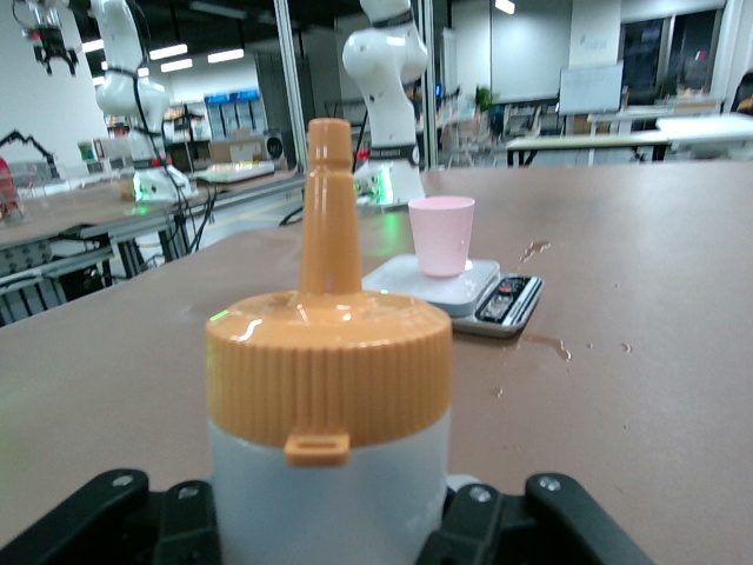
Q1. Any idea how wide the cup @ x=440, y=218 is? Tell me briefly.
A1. The cup @ x=440, y=218: about 6.4cm.

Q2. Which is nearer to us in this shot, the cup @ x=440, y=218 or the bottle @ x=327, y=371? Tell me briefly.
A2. The bottle is nearer the lens.

